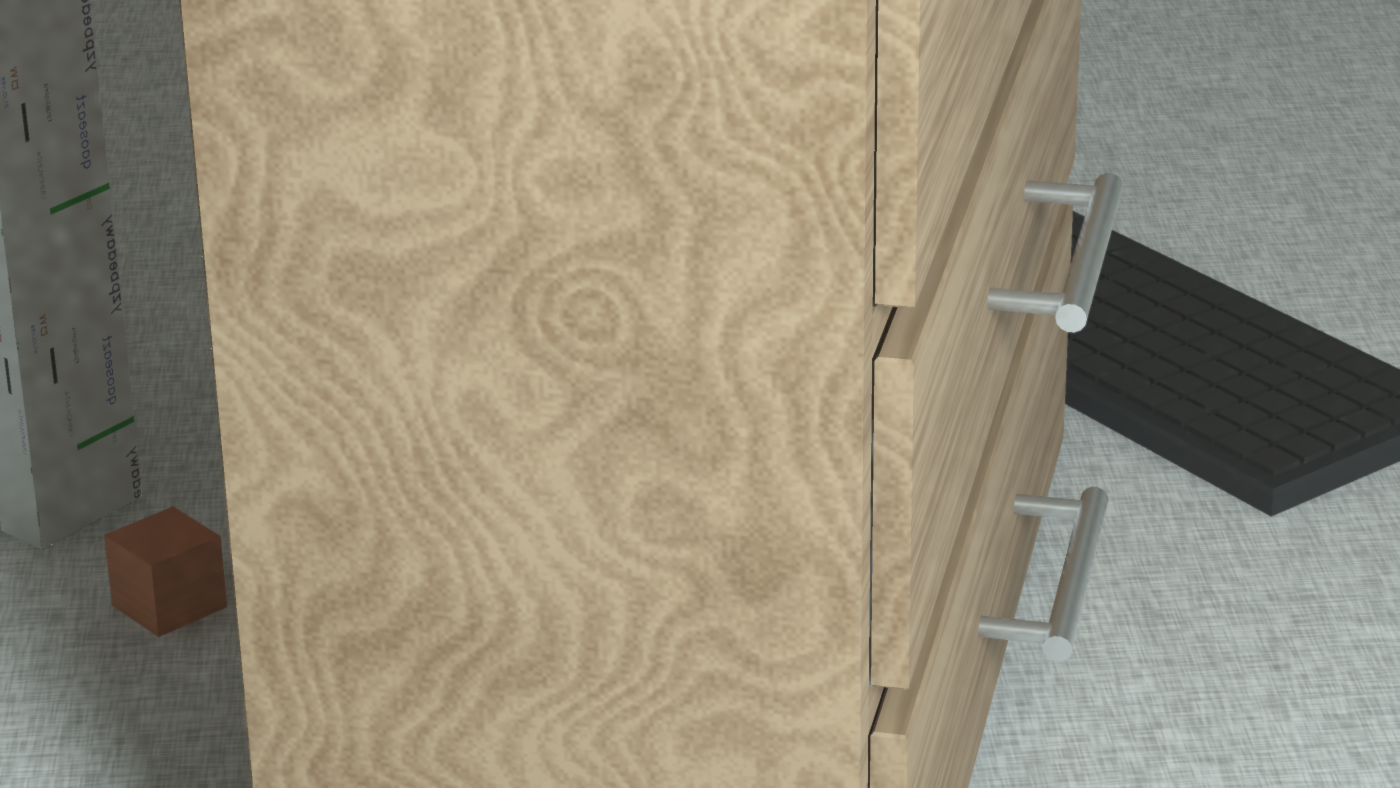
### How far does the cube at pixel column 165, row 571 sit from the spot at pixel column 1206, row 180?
About 25.8 inches, straight-line.

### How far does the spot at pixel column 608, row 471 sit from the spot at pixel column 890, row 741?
About 5.3 inches, straight-line.

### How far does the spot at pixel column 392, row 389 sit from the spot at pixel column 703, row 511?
About 4.0 inches, straight-line.

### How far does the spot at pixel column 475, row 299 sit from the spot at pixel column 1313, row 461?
About 22.7 inches, straight-line.

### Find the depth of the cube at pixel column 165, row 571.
About 54.2 inches.

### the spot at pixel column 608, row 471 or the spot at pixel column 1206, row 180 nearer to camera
Going with the spot at pixel column 608, row 471.

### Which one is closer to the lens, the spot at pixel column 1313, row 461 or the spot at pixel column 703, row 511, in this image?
The spot at pixel column 703, row 511 is closest.

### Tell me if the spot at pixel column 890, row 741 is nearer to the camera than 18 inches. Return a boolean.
false

